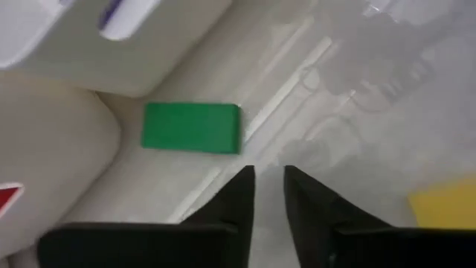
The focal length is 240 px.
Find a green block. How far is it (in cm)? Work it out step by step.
Position in the image: (186, 126)
Endpoints: (190, 150), (192, 104)
Size in pixels = √((192 - 190)² + (150 - 104)²) = 46 px
Physical size ≈ 2.8 cm
Distance = focal length · physical size / size in pixels = 240 · 2.8 / 46 = 14.6 cm
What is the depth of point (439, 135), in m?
0.124
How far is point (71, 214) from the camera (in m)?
0.174
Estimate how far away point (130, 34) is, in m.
0.112
